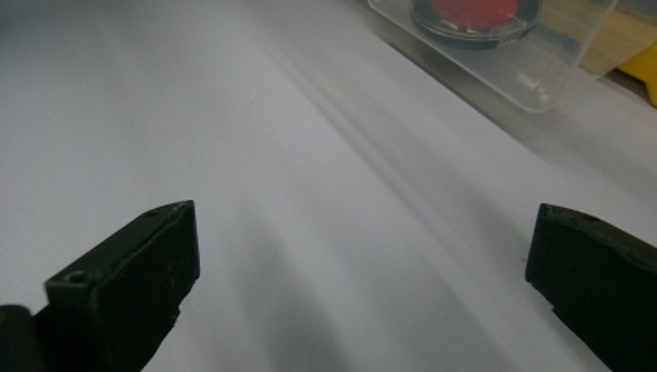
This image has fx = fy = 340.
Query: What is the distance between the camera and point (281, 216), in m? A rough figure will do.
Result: about 0.14 m
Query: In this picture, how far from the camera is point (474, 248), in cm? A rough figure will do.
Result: about 13 cm
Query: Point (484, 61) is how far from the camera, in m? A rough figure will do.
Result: about 0.19 m
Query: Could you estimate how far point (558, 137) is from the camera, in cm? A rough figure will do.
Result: about 16 cm
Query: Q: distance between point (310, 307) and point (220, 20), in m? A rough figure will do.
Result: about 0.20 m
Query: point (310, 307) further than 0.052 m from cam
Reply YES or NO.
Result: YES
